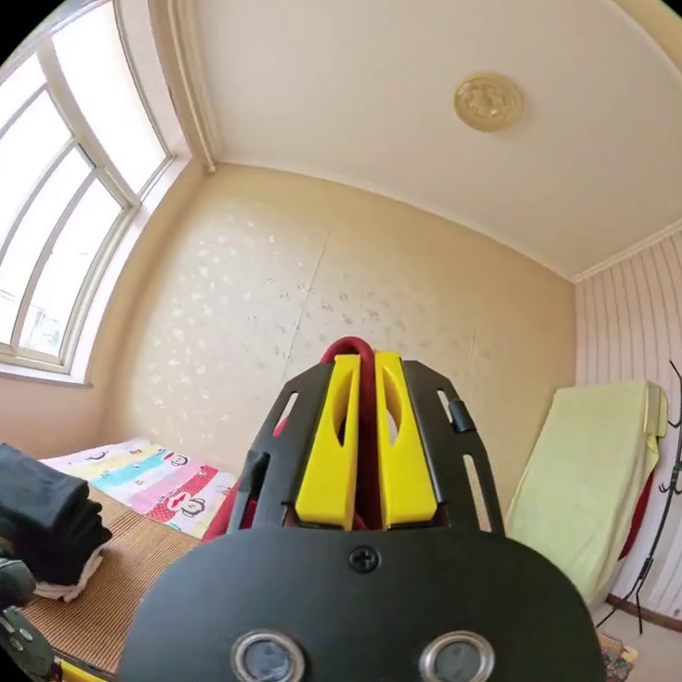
How far does the camera sit from the point at 434,278? The range from the camera to the point at 434,278 is 1.72 m.
If I drew a straight line from the point at 141,385 to the point at 170,351, how long would it be? Between the point at 141,385 and the point at 170,351, the distance is 0.35 m.
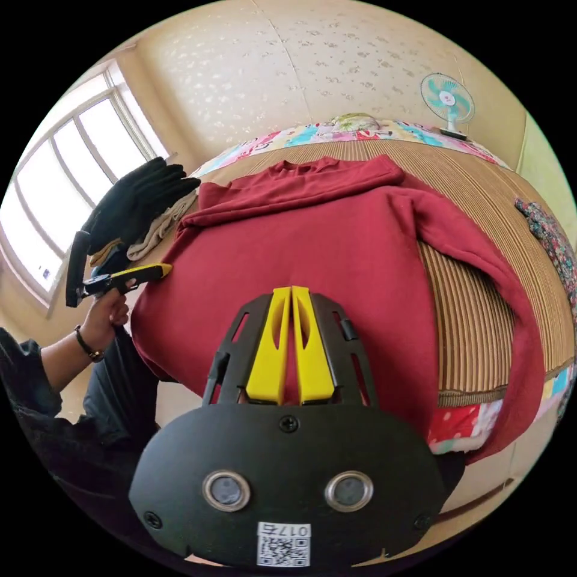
How far does the camera sit from the point at 214,174? The range from the camera to the point at 214,174 is 0.68 m.
If I drew a straight line from the point at 405,201 to the point at 310,363, how long would it be? Between the point at 405,201 and the point at 310,363, the distance is 0.23 m.
